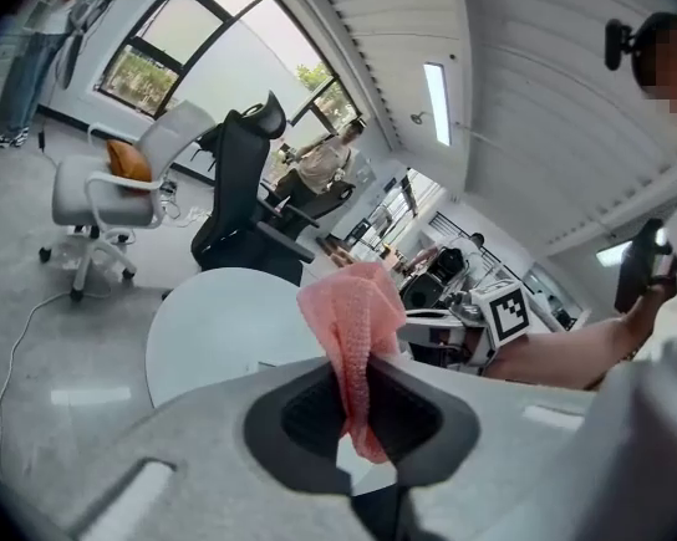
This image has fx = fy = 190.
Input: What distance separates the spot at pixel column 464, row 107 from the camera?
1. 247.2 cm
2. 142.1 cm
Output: 2. 142.1 cm
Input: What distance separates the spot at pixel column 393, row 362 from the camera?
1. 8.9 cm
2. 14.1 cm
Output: 1. 8.9 cm
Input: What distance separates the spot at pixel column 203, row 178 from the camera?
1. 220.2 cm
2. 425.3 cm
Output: 1. 220.2 cm
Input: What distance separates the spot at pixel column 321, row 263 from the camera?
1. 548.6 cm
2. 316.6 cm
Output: 2. 316.6 cm
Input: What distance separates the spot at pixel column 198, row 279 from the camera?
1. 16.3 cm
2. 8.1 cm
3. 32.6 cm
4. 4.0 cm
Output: 3. 32.6 cm
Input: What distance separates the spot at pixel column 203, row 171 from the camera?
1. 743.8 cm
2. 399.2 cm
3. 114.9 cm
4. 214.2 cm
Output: 4. 214.2 cm
